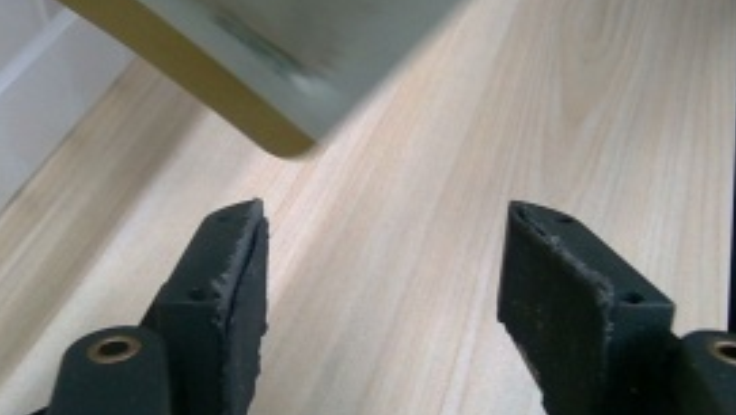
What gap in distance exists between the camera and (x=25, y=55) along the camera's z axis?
5.01 inches

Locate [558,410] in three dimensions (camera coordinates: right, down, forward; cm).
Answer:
(2.7, 2.9, 8.6)

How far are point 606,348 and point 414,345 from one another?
0.335 ft

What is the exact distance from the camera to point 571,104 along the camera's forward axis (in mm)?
240

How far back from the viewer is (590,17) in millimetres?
272

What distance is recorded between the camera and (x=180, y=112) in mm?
191

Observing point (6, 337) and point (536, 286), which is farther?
point (6, 337)

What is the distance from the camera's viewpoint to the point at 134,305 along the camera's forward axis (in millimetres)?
156

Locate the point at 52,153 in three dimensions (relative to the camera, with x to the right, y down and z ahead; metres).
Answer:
(-0.095, -0.016, 0.172)

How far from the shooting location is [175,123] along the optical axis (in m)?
0.188

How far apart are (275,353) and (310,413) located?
18mm

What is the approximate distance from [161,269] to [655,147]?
193 mm

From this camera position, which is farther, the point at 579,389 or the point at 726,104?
the point at 726,104

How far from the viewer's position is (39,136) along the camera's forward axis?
6.05 inches

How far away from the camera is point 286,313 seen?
167 mm

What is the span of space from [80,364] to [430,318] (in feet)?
0.414

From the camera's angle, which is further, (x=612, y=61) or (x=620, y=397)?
(x=612, y=61)
